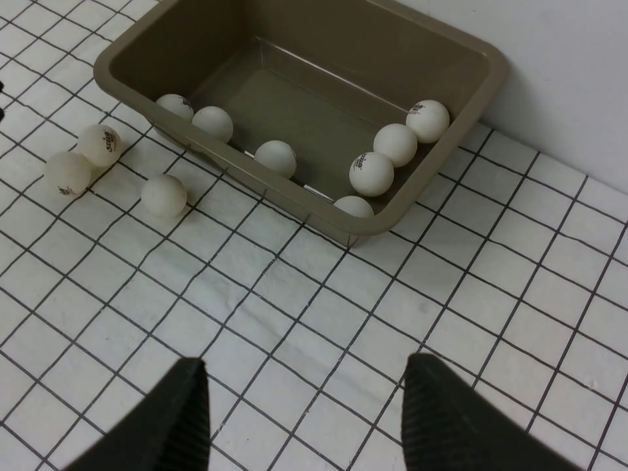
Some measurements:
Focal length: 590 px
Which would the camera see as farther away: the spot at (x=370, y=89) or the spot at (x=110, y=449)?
The spot at (x=370, y=89), by depth.
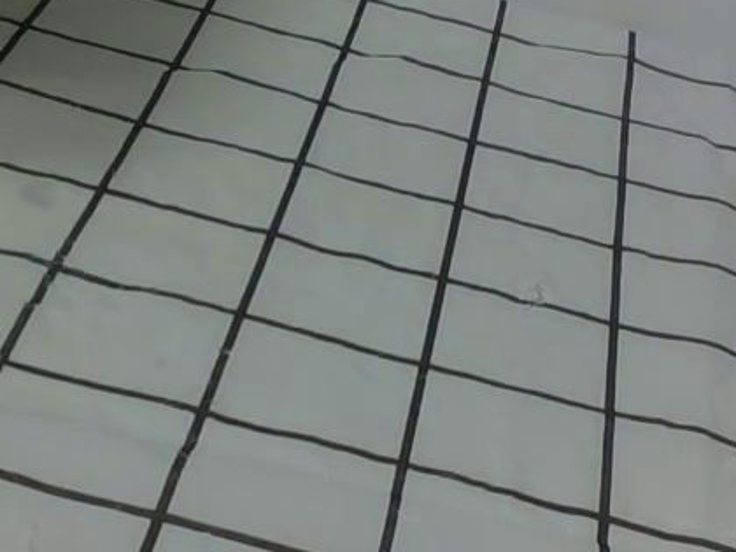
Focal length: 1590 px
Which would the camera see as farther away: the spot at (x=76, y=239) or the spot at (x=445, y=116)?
The spot at (x=445, y=116), by depth.
